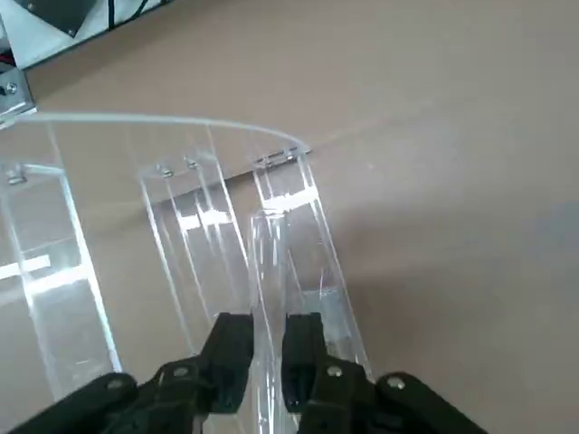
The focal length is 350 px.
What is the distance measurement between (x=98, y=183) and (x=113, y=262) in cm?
8.4

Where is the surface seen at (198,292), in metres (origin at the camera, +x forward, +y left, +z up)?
(0.341, 0.091, -0.070)

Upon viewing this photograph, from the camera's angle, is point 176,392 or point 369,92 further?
point 369,92

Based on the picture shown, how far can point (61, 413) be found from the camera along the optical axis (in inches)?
3.33

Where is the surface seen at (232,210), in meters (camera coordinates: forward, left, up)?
(0.332, 0.057, 0.010)

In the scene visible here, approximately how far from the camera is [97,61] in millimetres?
354

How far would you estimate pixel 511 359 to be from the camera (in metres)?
0.29

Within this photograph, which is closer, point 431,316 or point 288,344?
point 288,344

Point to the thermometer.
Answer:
(267, 297)

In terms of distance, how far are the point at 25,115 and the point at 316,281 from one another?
13.93 inches

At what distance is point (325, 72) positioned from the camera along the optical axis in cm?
31.1

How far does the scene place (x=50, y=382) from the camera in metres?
0.38

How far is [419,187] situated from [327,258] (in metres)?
0.10

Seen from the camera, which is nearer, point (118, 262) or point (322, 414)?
point (322, 414)

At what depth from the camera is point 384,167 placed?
0.999 ft

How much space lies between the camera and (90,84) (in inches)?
14.04

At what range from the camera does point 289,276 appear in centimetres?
32.4

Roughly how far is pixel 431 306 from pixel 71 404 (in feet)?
0.92
